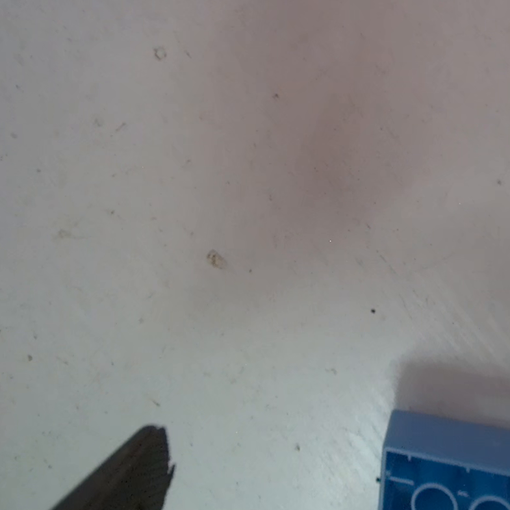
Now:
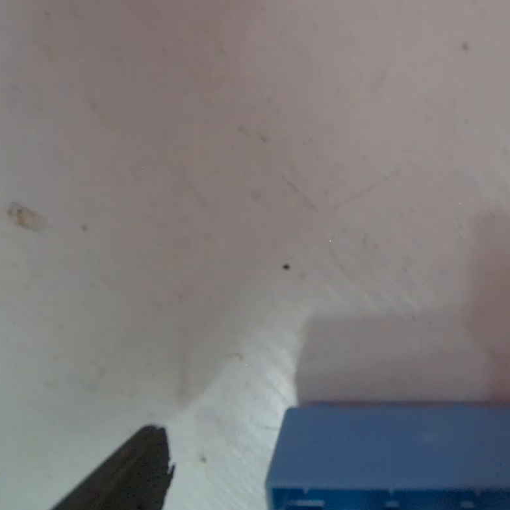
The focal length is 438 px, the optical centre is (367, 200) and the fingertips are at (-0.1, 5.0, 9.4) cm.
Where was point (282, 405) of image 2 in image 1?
[361, 412]
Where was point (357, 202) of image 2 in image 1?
[423, 272]
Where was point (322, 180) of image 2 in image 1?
[402, 256]
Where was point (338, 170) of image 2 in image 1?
[413, 250]
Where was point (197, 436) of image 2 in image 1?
[297, 428]
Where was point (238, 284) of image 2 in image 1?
[340, 320]
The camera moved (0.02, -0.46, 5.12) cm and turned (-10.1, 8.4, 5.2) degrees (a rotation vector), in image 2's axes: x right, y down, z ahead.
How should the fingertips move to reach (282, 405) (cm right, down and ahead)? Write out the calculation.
Match in image 1: (361, 412)
Lens distortion: small
Without the rotation = (361, 412) rotated by (10.1, -8.4, -5.2) degrees = (314, 327)
Disparity in y = 327 − 405 = -78 px
Pixels from centre = 327 − 200 = 127 px
Depth = (focal length × move down − pixels from centre × move ahead) ÷ disparity = (438 × (-0.46) − 127 × 5.12) ÷ (-78) = (-201.48 − 650.24) ÷ (-78) = -851.72 ÷ (-78) = 10.9 cm
Right of the camera ≈ -2.1 cm
Down from the camera ≈ 4.8 cm
From the fingertips = (right, down, depth) − fingertips = (-2.1, 4.8, 10.9) − (-0.1, 5.0, 9.4) = (-2.0, -0.2, 1.5) cm
Between the fingers? maybe
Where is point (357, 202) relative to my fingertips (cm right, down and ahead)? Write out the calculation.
Match in image 1: (423, 272)
Lens distortion: small, but non-square pixels can throw off triangulation
Depth ≈ 9.2 cm
Right of the camera = (x − centre x) × depth ÷ focal length = (357 − 367) × 9.2 ÷ 438 = -0.2 cm
Down from the camera = (y − centre y) × depth ÷ focal length = (202 − 200) × 9.2 ÷ 438 = 0.0 cm
From the fingertips = (right, down, depth) − fingertips = (-0.2, 0.0, 9.2) − (-0.1, 5.0, 9.4) = (-0.1, -5.0, -0.2) cm
Between the fingers? no
